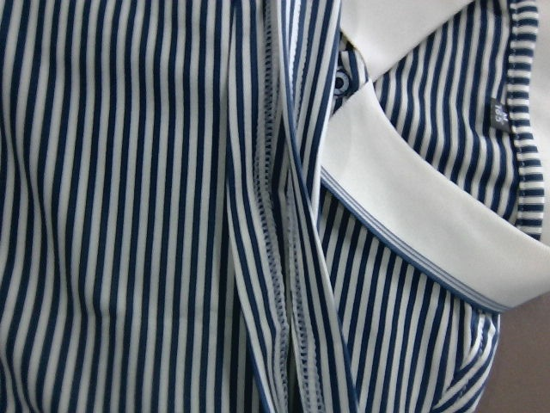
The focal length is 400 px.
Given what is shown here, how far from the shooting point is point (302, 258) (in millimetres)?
156

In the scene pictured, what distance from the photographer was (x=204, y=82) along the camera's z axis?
163mm

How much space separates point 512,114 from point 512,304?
0.086 m

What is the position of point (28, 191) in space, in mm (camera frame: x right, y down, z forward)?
(-98, -5, 157)

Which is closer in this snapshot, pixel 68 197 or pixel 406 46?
pixel 68 197

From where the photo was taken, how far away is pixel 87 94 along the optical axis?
161 mm

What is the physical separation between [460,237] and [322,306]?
2.73 inches

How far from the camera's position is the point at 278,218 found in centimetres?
16.3

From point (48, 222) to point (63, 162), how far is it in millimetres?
24

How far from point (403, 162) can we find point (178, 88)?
10.0cm

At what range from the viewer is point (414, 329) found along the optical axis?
17.2 centimetres

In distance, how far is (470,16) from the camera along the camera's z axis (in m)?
0.185

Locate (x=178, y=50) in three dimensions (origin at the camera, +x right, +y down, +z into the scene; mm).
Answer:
(-40, -63, 162)

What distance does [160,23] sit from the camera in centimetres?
16.3

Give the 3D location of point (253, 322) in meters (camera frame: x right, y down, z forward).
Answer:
(-0.009, 0.047, 0.158)

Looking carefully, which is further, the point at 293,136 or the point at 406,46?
the point at 406,46

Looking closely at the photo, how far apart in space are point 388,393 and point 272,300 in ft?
0.215

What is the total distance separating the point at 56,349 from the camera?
15.4 cm

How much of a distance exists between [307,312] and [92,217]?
93mm

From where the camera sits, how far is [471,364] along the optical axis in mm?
172

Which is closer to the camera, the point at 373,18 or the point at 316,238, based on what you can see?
the point at 316,238
